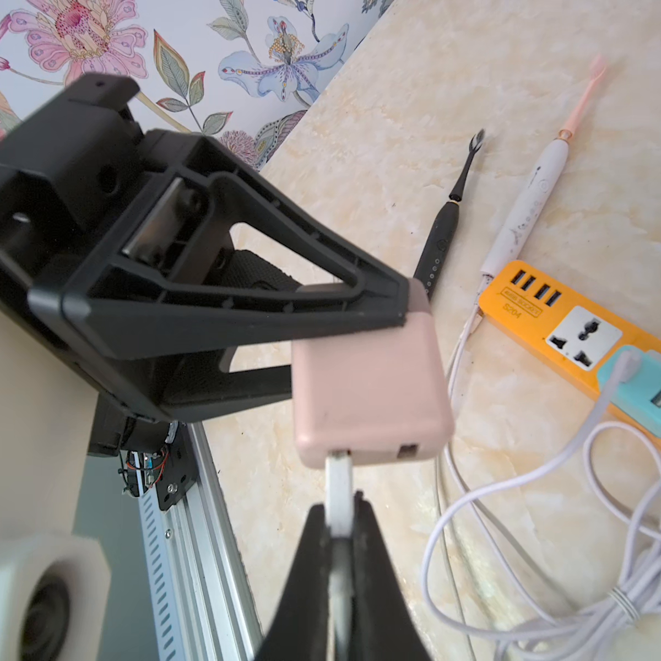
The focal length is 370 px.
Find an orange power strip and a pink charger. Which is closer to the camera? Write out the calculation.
Orange power strip: at (532, 306), depth ≈ 28.2 cm
Pink charger: at (370, 402), depth ≈ 9.3 cm
Depths: 9.3 < 28.2
Closer: pink charger
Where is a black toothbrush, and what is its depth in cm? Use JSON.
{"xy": [444, 228], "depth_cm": 36.3}
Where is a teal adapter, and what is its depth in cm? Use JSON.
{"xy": [656, 397], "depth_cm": 19.0}
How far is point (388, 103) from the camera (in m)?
0.51
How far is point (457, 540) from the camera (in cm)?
28.6
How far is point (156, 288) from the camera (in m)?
0.09
